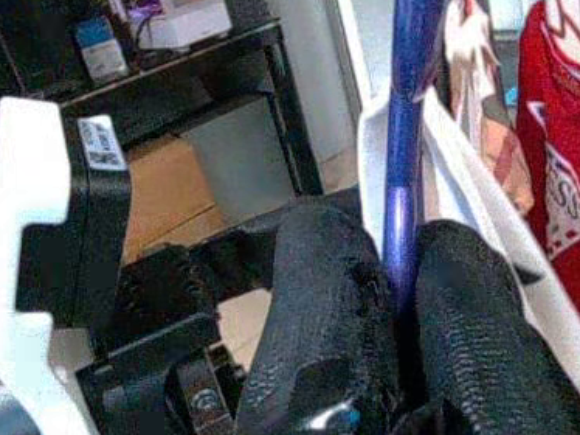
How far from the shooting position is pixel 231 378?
7.41 inches

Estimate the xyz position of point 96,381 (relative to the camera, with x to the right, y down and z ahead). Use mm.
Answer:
(-51, 43, 172)

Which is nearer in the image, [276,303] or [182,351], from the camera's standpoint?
[276,303]

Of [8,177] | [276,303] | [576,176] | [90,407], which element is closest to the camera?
[276,303]

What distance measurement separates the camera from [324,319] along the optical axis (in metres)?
0.07

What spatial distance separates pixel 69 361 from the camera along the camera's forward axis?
0.552 feet

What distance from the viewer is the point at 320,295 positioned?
71mm

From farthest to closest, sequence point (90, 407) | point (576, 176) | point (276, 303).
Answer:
point (576, 176) > point (90, 407) > point (276, 303)

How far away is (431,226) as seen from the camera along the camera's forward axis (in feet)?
0.29

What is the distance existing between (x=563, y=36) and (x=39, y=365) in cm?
64.1

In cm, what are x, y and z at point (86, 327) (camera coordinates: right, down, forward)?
(-5.1, 2.7, 16.4)

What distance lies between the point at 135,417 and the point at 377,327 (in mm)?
127

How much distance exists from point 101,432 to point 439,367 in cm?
13.3

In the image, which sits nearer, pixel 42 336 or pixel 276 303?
pixel 276 303

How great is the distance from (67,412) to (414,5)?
5.40 inches

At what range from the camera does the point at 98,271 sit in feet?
0.51

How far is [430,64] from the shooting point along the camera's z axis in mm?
76

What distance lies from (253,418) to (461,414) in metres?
0.02

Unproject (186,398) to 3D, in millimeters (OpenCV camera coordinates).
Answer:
(-28, 49, 177)

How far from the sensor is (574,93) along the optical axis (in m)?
0.62

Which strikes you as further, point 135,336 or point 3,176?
point 135,336

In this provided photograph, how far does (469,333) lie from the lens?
2.63 inches

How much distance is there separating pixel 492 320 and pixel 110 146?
0.388 ft
